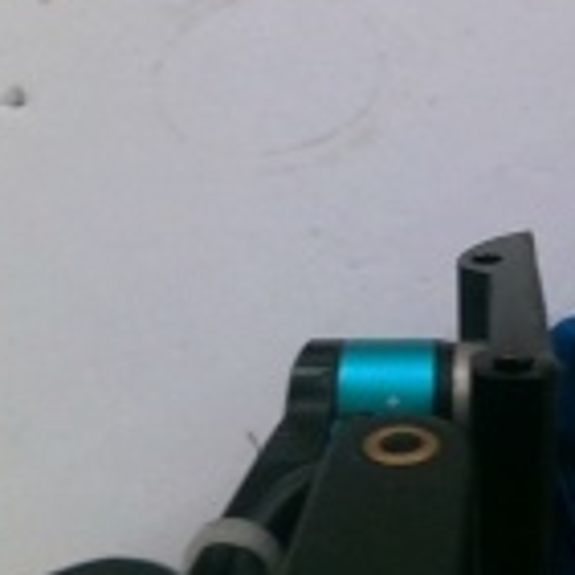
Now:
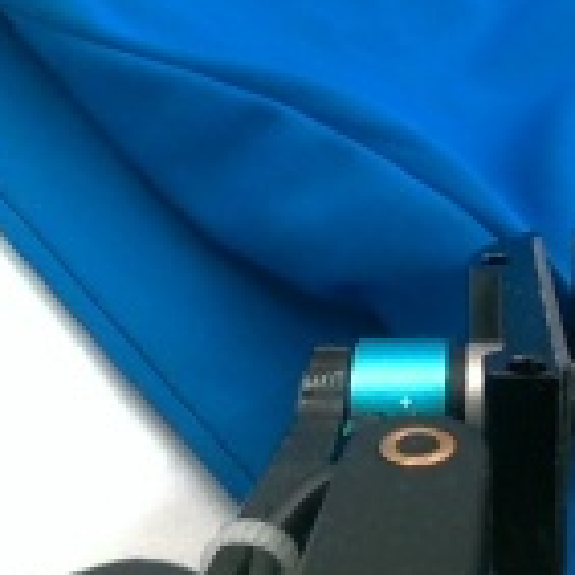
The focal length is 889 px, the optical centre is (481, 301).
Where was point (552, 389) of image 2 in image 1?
on the gripper
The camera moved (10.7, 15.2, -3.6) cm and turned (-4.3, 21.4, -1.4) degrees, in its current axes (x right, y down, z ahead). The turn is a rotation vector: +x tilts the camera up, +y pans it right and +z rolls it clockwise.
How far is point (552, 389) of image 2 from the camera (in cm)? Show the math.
In image 1: it moves with the camera, so can't triangulate
Estimated depth ≈ 8.4 cm
